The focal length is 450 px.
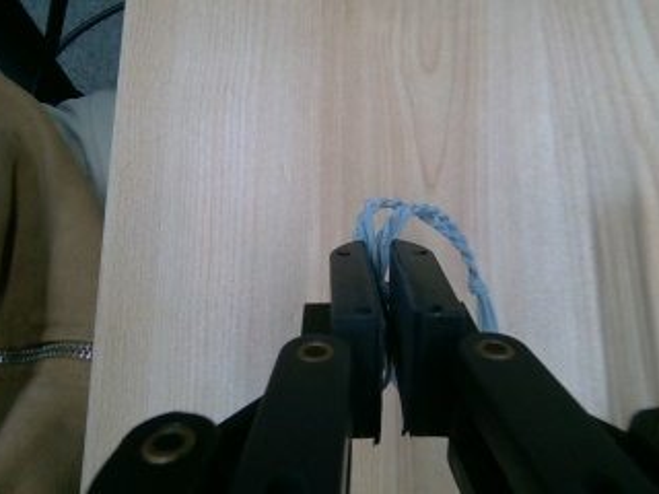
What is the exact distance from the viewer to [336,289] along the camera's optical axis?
8.4 cm

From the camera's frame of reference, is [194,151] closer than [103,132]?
Yes

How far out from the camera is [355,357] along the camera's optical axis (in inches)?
2.98

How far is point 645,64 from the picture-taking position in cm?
17.6

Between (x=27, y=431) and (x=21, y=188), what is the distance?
0.385 ft

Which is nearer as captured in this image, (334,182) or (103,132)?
(334,182)

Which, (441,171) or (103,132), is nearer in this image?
(441,171)

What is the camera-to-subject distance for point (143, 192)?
0.569 ft

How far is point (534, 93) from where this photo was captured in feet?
0.575

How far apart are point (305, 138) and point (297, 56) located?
0.036 meters

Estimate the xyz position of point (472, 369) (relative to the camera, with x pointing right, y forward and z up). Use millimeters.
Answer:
(21, 64, -18)

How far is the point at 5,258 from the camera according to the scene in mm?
212

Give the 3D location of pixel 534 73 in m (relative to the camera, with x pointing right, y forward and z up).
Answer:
(0.082, 0.177, 0.070)

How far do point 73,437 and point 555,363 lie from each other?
0.184 meters

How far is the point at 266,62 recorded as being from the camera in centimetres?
18.1

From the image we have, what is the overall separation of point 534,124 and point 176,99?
14.2 cm

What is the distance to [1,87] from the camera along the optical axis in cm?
23.6

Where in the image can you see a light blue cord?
(441, 219)
